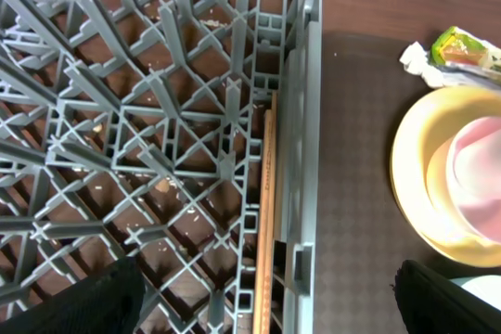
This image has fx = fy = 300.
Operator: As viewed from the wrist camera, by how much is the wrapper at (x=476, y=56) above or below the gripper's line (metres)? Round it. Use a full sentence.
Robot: To bring the jaws onto the wrapper at (x=476, y=56) vertically in the wrist view, the gripper should travel 0.04 metres up.
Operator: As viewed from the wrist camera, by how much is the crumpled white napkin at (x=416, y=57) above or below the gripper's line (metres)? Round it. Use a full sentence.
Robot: To bring the jaws onto the crumpled white napkin at (x=416, y=57) vertically in the wrist view, the gripper should travel 0.04 metres up.
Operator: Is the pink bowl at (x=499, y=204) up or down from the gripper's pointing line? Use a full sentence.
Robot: In the end effector's frame, the vertical direction toward the pink bowl at (x=499, y=204) is down.
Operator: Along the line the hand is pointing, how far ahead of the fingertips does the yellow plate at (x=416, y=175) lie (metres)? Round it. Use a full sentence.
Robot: The approach depth from the fingertips to the yellow plate at (x=416, y=175) is about 0.20 metres.
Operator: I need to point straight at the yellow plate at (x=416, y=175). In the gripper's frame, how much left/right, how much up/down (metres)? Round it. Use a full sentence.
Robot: The in-plane displacement from the gripper axis to the yellow plate at (x=416, y=175) amounts to 0.15 metres right and 0.07 metres down.
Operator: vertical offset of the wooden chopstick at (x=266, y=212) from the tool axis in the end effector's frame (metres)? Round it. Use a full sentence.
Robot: The up/down move of the end effector in its own frame that lines it up with the wooden chopstick at (x=266, y=212) is 0.08 metres down.
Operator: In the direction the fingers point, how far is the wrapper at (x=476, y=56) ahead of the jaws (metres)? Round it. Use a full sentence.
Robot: Only counting the approach direction, the wrapper at (x=476, y=56) is forward of the fingertip plane by 0.27 metres.
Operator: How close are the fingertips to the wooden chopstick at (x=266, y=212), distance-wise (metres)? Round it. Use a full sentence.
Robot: The Euclidean distance from the gripper fingertips to the wooden chopstick at (x=266, y=212) is 0.17 metres.
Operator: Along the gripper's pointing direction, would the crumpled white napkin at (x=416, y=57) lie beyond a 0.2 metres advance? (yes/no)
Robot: yes
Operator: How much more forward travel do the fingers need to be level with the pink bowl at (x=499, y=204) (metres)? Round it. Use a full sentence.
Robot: Depth-wise, along the approach, the pink bowl at (x=499, y=204) lies in front of the fingers by 0.18 metres.
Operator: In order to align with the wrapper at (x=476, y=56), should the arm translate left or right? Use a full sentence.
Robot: The wrapper at (x=476, y=56) lies to the gripper's right.
